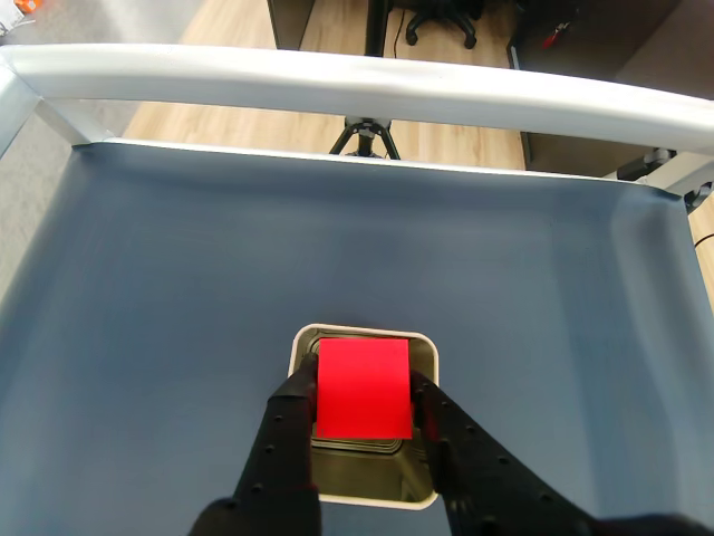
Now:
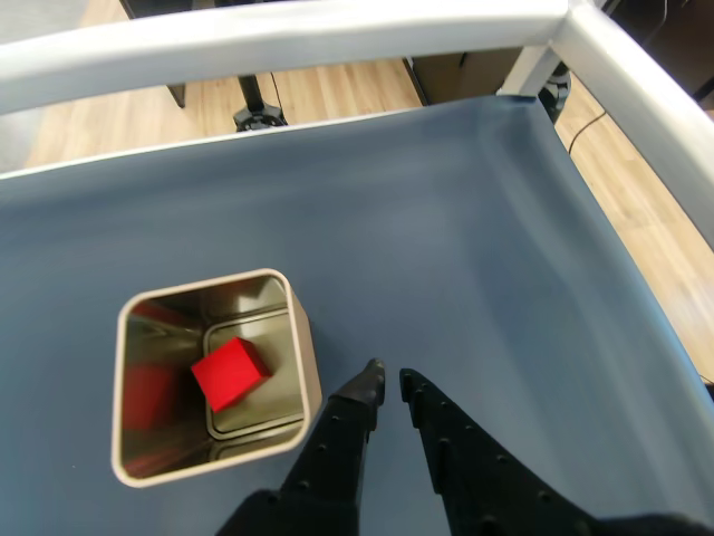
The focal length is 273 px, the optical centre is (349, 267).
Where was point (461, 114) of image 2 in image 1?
[599, 195]
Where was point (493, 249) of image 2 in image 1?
[600, 344]
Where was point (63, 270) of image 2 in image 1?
[206, 244]
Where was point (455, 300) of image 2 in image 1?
[550, 383]
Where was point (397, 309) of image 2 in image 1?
[492, 374]
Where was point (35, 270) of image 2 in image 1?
[182, 237]
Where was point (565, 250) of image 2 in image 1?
[669, 366]
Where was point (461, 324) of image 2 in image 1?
[550, 408]
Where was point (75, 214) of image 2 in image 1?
[225, 196]
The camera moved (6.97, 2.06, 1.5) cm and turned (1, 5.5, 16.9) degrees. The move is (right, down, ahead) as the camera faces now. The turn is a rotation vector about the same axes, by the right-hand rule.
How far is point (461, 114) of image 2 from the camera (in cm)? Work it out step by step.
In image 1: (599, 195)
Lens distortion: small
Corrected for the turn = (599, 195) rotated by (-1, -5.5, -16.9) degrees = (526, 145)
Parallax in x = 526 - 461 = 65 px
Pixels from centre = 526 - 349 = 177 px
Depth = (focal length × move right - pixels from centre × move ahead) / parallax = (273 × 6.97 - 177 × 1.5) / 65 = (1902.81 - 265.5) / 65 = 1637.31 / 65 = 25.2 cm
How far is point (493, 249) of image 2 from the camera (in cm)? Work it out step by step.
In image 1: (600, 344)
Lens distortion: small
Corrected for the turn = (600, 344) rotated by (-1, -5.5, -16.9) degrees = (567, 276)
Parallax in x = 567 - 493 = 74 px
Pixels from centre = 567 - 349 = 218 px
Depth = (focal length × move right - pixels from centre × move ahead) / parallax = (273 × 6.97 - 218 × 1.5) / 74 = (1902.81 - 327) / 74 = 1575.81 / 74 = 21.3 cm
